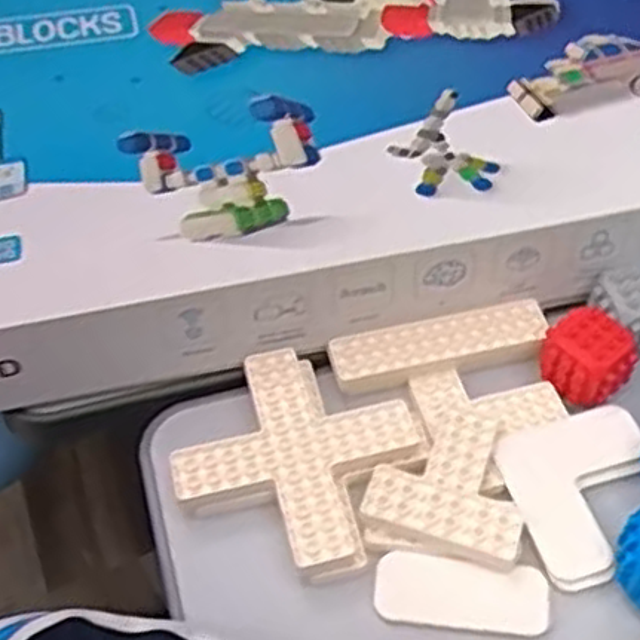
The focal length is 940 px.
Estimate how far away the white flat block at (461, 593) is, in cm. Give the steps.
Endpoints: (374, 584), (550, 605)
Real size ≈ 6.9 cm
Apparent size = √((550 − 374)² + (605 − 584)²) = 177 px
Depth = focal length × real size / apparent size = 940 × 6.9 / 177 = 36.6 cm
